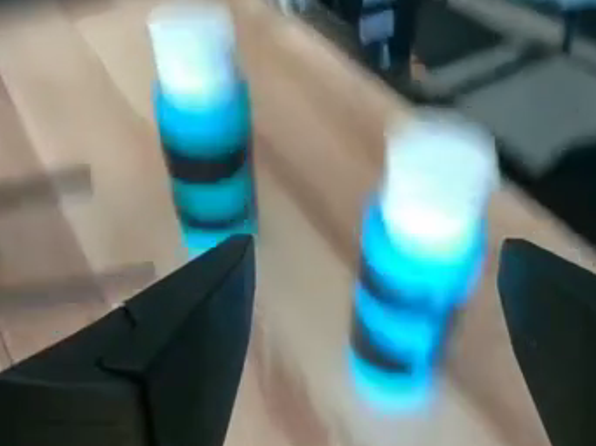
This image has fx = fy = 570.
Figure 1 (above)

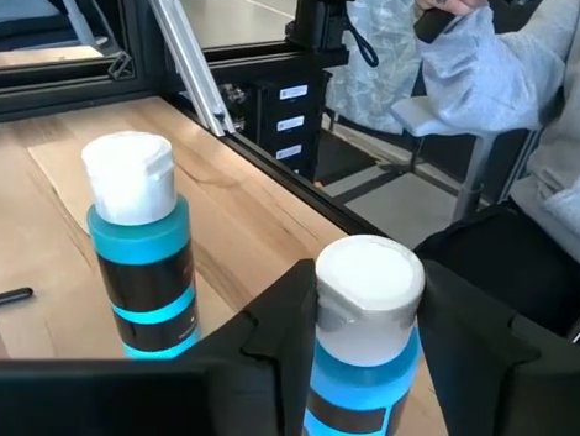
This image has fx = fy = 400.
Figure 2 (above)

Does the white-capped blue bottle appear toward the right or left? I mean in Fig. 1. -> right
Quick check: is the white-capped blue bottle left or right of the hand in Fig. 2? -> left
